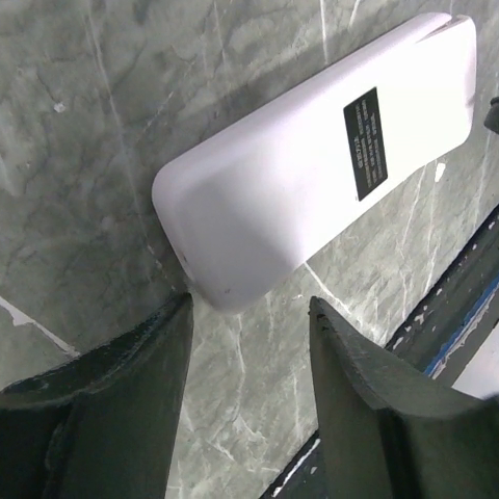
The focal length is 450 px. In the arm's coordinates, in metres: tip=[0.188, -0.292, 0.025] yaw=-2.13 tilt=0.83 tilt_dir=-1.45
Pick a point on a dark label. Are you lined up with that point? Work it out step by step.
Dark label: at (362, 111)
Where the gripper would land if it went straight down: (249, 304)
Error right in the picture ≈ 0.043 m
Error up in the picture ≈ 0.060 m
Picture right, in the arm's axes = (cos(yaw), sin(yaw)) = (cos(-2.13), sin(-2.13)) = (-0.531, -0.848)
Picture up, in the arm's axes = (-sin(yaw), cos(yaw)) = (0.848, -0.531)
Move = error right × picture right + error up × picture up = 0.043 × (-0.531, -0.848) + 0.060 × (0.848, -0.531) = (0.028, -0.068) m
Target = tip + move = (0.188, -0.292) + (0.028, -0.068) = (0.216, -0.360) m
Length of the move = √(0.028² + (-0.068)²) = 0.074 m
Lined up (within 0.02 m)? 0.074 ≥ 0.02, so no
